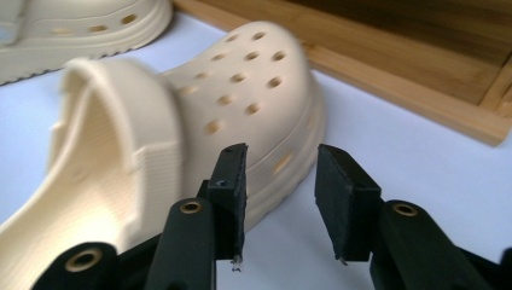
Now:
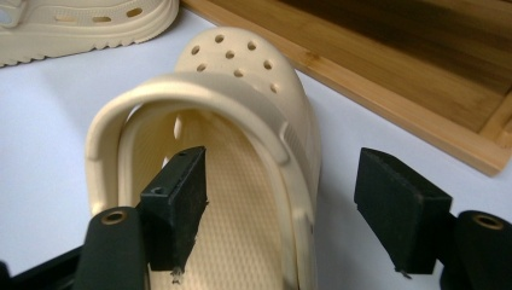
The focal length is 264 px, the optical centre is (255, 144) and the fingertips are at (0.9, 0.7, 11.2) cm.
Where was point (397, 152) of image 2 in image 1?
[399, 132]
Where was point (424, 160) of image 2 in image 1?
[427, 137]
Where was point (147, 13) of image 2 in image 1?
[142, 19]
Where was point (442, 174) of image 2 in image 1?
[446, 149]
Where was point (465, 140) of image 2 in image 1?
[466, 114]
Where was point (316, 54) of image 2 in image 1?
[312, 44]
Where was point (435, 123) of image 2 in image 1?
[434, 100]
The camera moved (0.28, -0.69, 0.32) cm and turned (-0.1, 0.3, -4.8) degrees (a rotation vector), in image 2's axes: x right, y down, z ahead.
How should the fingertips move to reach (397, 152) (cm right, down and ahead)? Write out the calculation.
In image 1: (399, 132)
Lens distortion: small
Without the rotation = (399, 132) rotated by (0.1, -0.3, 4.8) degrees = (398, 144)
Shift in y = 144 - 152 = -8 px, too small to triangulate
Depth by eye: about 19.1 cm
Right of the camera = (x - centre x) * depth / focal length = (397 - 255) * 19.1 / 264 = 10.3 cm
Down from the camera = (y - centre y) * depth / focal length = (152 - 144) * 19.1 / 264 = 0.6 cm
From the fingertips = (right, down, depth) - fingertips = (10.3, 0.6, 19.1) - (0.9, 0.7, 11.2) = (9.4, -0.1, 7.9) cm
Would the fingertips close on that exact spot? no
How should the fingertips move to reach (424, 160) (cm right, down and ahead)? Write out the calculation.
In image 1: (427, 137)
Lens distortion: small
Without the rotation = (427, 137) rotated by (0.1, -0.3, 4.8) degrees = (425, 151)
Shift in y = 151 - 160 = -9 px, too small to triangulate
Depth by eye: about 18.5 cm
Right of the camera: about 12.0 cm
Down from the camera: about 1.1 cm
From the fingertips = (right, down, depth) - fingertips = (12.0, 1.1, 18.5) - (0.9, 0.7, 11.2) = (11.1, 0.4, 7.3) cm
Would the fingertips close on that exact spot? no
